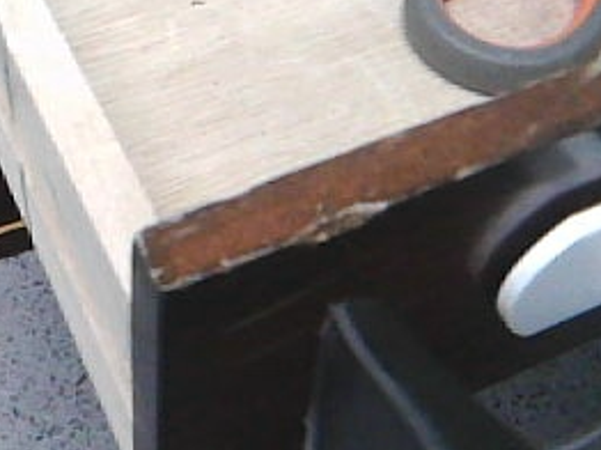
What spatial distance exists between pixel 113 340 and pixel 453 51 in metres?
0.113

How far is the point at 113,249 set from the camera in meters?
0.157

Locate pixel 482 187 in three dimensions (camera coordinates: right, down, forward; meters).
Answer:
(0.024, -0.005, 0.155)

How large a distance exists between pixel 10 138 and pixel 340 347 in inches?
4.63

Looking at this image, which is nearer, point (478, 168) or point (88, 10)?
point (478, 168)

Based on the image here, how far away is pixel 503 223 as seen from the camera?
166mm

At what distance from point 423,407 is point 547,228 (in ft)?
0.275

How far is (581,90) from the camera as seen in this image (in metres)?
0.159

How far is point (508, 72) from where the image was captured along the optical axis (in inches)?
9.89

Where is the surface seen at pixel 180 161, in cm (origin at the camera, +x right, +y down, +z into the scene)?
(-2.5, -1.3, 23.8)

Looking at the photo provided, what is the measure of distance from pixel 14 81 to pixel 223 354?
6.3cm

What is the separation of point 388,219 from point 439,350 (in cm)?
4.4

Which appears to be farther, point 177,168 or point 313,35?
point 313,35

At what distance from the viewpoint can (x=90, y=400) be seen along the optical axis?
0.333 metres

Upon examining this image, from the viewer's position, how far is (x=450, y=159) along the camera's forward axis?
150mm

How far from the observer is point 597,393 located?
347 millimetres

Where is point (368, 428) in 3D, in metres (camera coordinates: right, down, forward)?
(0.005, 0.017, 0.103)

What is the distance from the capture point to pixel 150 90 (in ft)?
0.814

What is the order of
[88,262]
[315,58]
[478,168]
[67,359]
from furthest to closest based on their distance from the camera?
[67,359]
[315,58]
[88,262]
[478,168]

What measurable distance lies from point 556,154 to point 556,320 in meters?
0.042

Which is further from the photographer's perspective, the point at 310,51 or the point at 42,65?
the point at 310,51

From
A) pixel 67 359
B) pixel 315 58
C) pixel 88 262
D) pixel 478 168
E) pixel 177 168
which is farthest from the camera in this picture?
pixel 67 359

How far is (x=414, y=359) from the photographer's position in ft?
0.340
